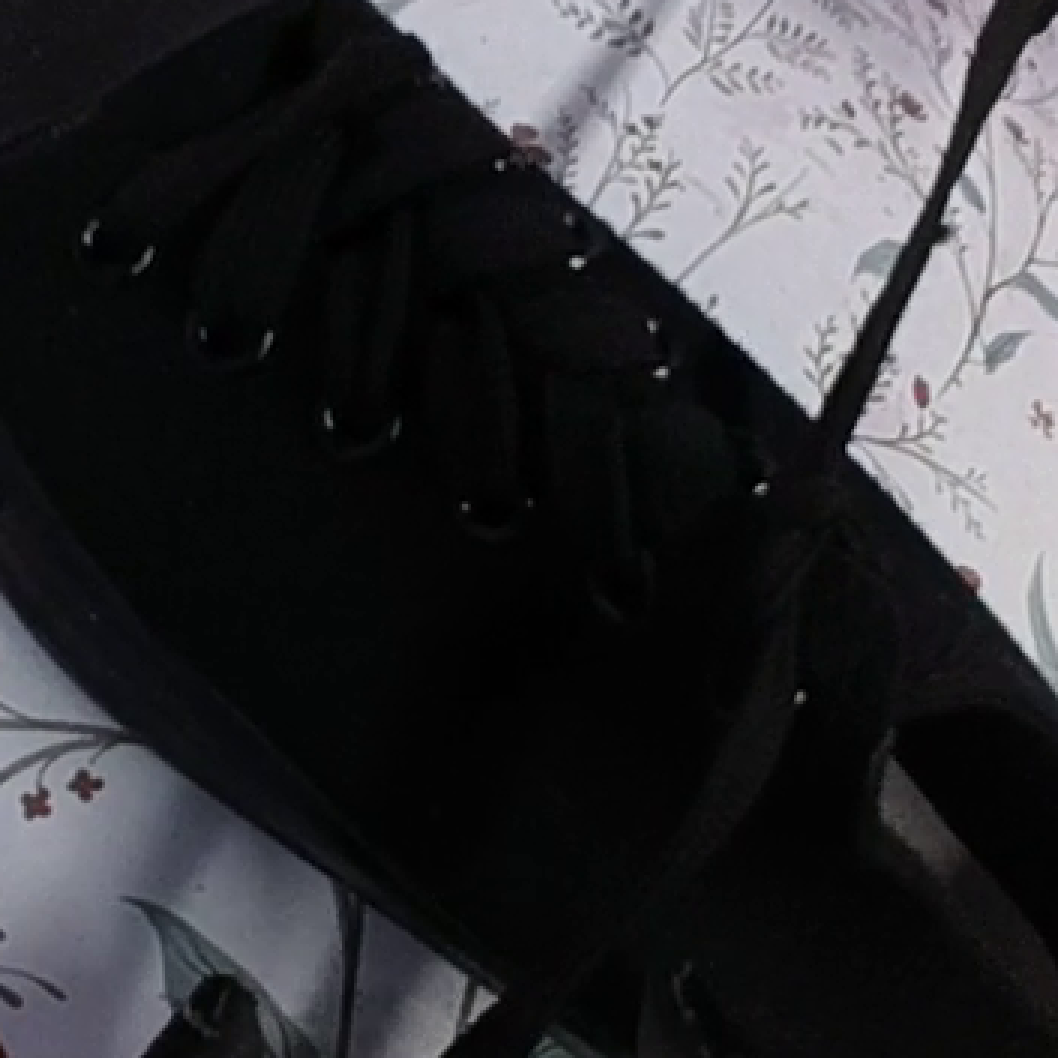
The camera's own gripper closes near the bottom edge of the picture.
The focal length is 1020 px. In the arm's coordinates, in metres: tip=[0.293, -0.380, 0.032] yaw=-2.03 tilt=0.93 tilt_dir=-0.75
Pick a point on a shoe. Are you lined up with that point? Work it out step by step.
Shoe: pixel (355, 466)
Going straight down, the gripper lands at: (369, 1006)
Gap right in the image: about -0.015 m
Gap up in the image: about 0.054 m
Image right, in the arm's axes = (cos(yaw), sin(yaw)) = (cos(-2.03), sin(-2.03)) = (-0.443, -0.896)
Image up, in the arm's axes = (-sin(yaw), cos(yaw)) = (0.896, -0.443)
Move = gap right * image right + gap up * image up = -0.015 * (-0.443, -0.896) + 0.054 * (0.896, -0.443) = (0.055, -0.010) m
Target = tip + move = (0.293, -0.380) + (0.055, -0.010) = (0.348, -0.390) m
Distance to move = sqrt(0.055^2 + (-0.010)^2) = 0.056 m
Lined up (within 0.02 m)? 0.056 >= 0.02, so no
